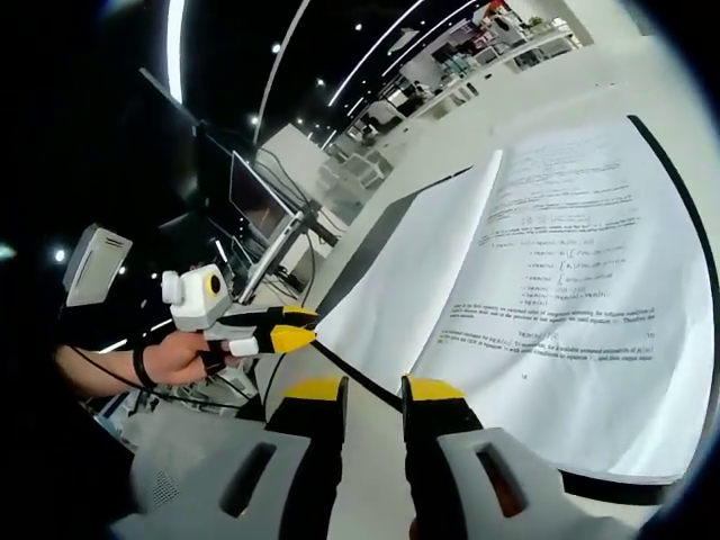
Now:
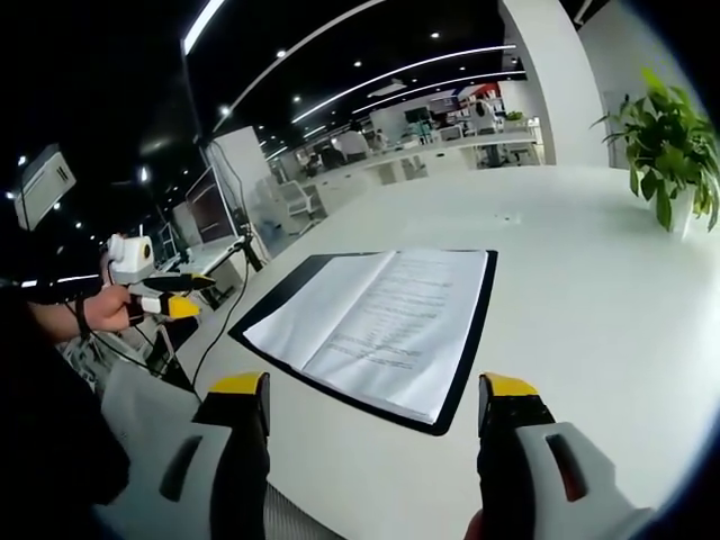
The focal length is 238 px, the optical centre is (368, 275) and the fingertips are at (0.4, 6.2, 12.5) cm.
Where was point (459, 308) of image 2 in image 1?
[659, 195]
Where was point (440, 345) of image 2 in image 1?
[681, 279]
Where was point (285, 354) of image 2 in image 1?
[368, 362]
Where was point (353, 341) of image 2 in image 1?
[497, 313]
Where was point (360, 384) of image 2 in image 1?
[539, 422]
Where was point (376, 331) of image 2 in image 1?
[537, 280]
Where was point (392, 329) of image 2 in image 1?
[568, 267]
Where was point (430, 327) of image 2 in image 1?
[640, 246]
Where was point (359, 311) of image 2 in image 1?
[487, 248]
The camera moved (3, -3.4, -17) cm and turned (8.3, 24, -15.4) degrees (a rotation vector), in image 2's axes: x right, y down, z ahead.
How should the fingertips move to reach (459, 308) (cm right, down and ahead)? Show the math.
Same point in image 1: (659, 195)
Lens distortion: too large to triangulate
Estimated depth ≈ 29.2 cm
Right of the camera ≈ 11.8 cm
Down from the camera ≈ 4.4 cm
From the fingertips = (right, down, depth) - fingertips = (11.8, 4.4, 29.2) - (0.4, 6.2, 12.5) = (11.4, -1.8, 16.7) cm
Between the fingers? no
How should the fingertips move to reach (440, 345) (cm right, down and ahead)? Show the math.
Same point in image 1: (681, 279)
Lens distortion: too large to triangulate
Estimated depth ≈ 25.0 cm
Right of the camera ≈ 8.0 cm
Down from the camera ≈ 7.8 cm
From the fingertips = (right, down, depth) - fingertips = (8.0, 7.8, 25.0) - (0.4, 6.2, 12.5) = (7.6, 1.6, 12.5) cm
Between the fingers? no
